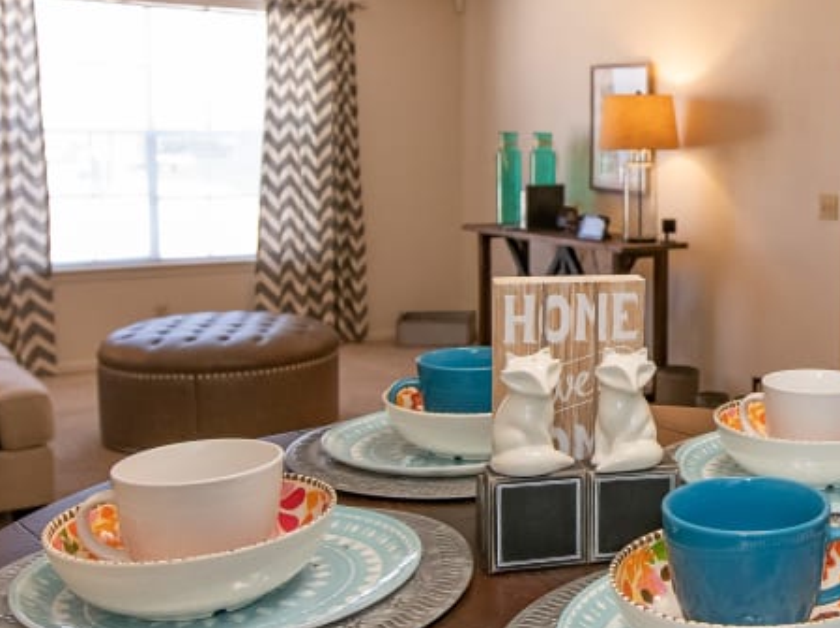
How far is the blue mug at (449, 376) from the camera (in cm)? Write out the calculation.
Endpoints: (417, 379), (491, 379)
True span ≈ 8.1 cm
Apparent span = 491 - 417 = 74 px
Focal length ≈ 1240 px
Distance from the camera = focal length * true span / apparent span = 1240 * 8.1 / 74 = 135.7 cm
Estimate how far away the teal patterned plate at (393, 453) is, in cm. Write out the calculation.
Endpoints: (324, 432), (484, 467)
True span ≈ 18.5 cm
Apparent span = sqrt((484 - 324)^2 + (467 - 432)^2) = 164 px
Distance from the camera = focal length * true span / apparent span = 1240 * 18.5 / 164 = 139.9 cm
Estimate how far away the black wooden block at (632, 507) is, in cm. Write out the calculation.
Endpoints: (609, 472), (609, 561)
True span ≈ 7.6 cm
Apparent span = 561 - 472 = 89 px
Distance from the camera = focal length * true span / apparent span = 1240 * 7.6 / 89 = 105.9 cm
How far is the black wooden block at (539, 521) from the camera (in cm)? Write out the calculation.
Endpoints: (477, 521), (587, 521)
True span ≈ 9.4 cm
Apparent span = 587 - 477 = 110 px
Distance from the camera = focal length * true span / apparent span = 1240 * 9.4 / 110 = 106.0 cm
